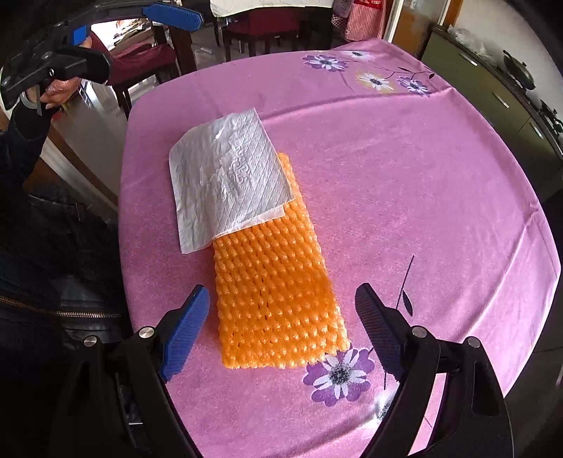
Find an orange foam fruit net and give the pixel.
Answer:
[278, 299]

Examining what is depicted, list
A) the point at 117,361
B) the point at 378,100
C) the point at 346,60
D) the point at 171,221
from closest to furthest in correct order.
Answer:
1. the point at 117,361
2. the point at 171,221
3. the point at 378,100
4. the point at 346,60

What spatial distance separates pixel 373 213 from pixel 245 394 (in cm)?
16.9

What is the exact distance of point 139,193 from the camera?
175 mm

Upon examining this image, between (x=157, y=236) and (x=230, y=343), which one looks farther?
(x=157, y=236)

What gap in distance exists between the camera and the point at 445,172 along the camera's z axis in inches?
7.38

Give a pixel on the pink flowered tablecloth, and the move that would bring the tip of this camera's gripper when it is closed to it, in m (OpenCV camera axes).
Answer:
(405, 183), offset (0.120, -0.084, 0.050)

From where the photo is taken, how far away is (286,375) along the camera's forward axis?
0.123 m

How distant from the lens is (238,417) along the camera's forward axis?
0.110m

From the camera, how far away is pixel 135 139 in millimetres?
205

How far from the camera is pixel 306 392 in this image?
118 millimetres

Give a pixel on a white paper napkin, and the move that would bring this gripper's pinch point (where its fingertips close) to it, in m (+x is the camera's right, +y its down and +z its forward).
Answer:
(225,180), offset (-0.040, -0.075, 0.021)

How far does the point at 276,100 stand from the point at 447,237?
0.776 ft

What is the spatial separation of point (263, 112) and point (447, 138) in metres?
0.252

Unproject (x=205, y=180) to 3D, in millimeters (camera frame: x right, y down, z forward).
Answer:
(-57, -40, 157)

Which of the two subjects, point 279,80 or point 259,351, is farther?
point 279,80

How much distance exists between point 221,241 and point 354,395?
0.474 ft

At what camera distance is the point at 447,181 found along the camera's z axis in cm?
18.3

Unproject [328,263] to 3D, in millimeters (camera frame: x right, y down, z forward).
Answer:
(36, 22, 152)

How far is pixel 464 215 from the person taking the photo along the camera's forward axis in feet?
0.549
